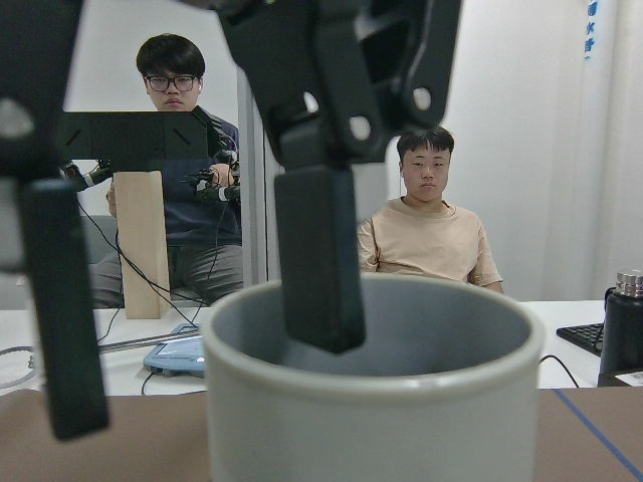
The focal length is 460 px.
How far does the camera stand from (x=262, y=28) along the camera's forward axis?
0.455 feet

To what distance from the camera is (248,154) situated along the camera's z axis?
22.32 inches

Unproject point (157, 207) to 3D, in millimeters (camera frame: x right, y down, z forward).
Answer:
(-443, -86, 1243)

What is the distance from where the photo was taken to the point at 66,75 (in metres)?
0.117

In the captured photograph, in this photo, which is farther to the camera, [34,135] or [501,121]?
[501,121]

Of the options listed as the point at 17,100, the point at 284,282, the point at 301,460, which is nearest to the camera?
the point at 301,460

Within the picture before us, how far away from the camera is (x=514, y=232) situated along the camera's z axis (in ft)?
8.609

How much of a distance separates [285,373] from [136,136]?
1214mm

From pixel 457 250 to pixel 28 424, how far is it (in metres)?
1.377

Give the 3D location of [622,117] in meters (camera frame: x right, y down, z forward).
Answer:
(1.388, -0.563, 2.144)

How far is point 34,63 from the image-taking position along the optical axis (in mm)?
111

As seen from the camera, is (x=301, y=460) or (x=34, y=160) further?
(x=34, y=160)

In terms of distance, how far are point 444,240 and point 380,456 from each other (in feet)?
5.351

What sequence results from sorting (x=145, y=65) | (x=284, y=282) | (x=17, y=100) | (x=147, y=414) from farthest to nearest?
(x=145, y=65) → (x=147, y=414) → (x=284, y=282) → (x=17, y=100)

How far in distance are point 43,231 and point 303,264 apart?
0.219 feet

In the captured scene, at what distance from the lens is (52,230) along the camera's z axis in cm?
11.6

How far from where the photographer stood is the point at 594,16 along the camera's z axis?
2.133 m

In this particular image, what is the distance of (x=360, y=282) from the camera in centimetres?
13.2

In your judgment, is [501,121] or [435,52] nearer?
[435,52]

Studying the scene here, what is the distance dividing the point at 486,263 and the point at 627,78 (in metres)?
1.201

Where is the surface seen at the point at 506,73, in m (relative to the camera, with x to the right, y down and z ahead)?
(0.976, -0.879, 2.461)

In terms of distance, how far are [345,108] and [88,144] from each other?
1.231 meters

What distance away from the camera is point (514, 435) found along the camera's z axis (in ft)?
0.315
